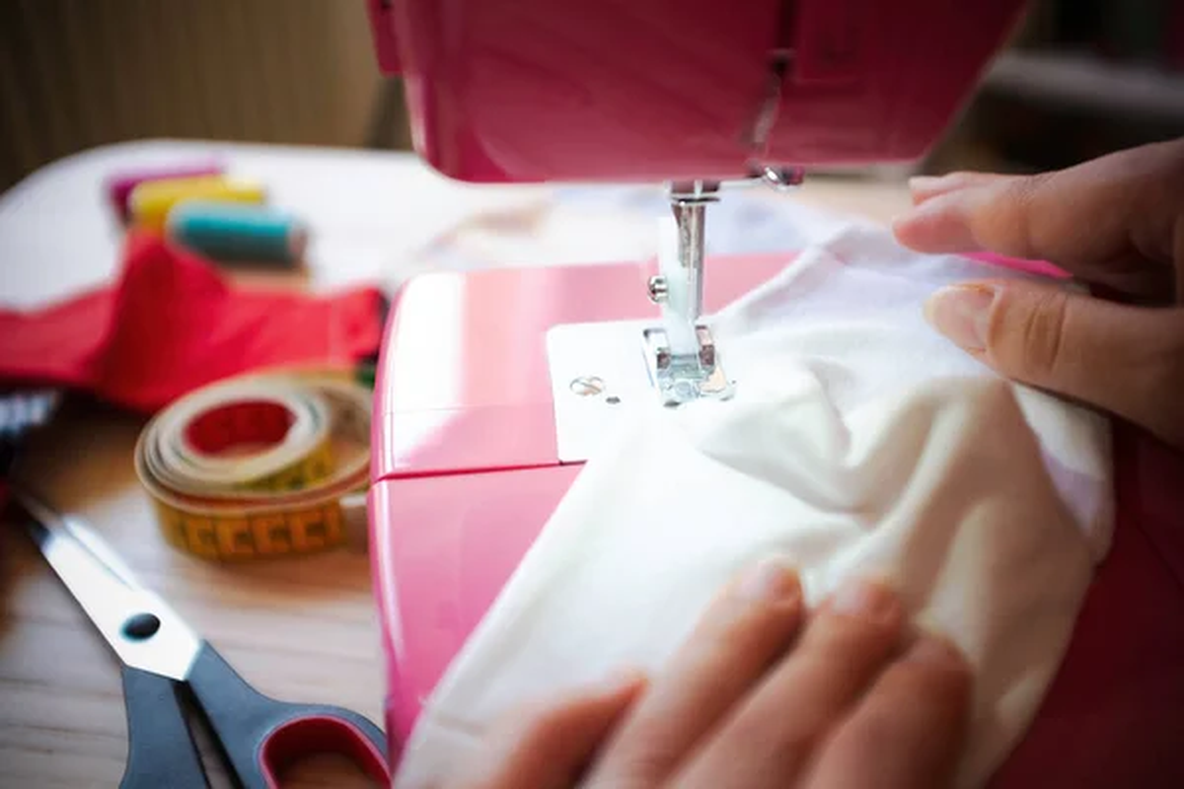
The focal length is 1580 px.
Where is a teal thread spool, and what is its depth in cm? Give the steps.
Position in the image: (237, 231)
Opposite edges: (168, 221), (306, 241)
Size in pixels = sqrt((306 - 168)^2 + (241 - 221)^2) = 139 px
Actual size: about 4.7 cm
Distance = focal length * actual size / size in pixels = 1580 * 4.7 / 139 = 53.4 cm
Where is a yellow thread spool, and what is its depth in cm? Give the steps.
Position in the image: (188, 190)
Opposite edges: (131, 206), (261, 184)
Size in pixels = sqrt((261 - 131)^2 + (206 - 184)^2) = 132 px
Actual size: about 4.6 cm
Distance = focal length * actual size / size in pixels = 1580 * 4.6 / 132 = 55.1 cm
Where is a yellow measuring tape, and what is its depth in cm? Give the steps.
Position in the image: (259, 464)
Opposite edges: (148, 494), (368, 436)
Size in pixels = sqrt((368 - 148)^2 + (494 - 436)^2) = 228 px
Actual size: about 5.8 cm
Distance = focal length * actual size / size in pixels = 1580 * 5.8 / 228 = 40.2 cm
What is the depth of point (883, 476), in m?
0.327
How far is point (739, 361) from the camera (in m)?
0.372
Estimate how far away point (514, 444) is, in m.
0.355
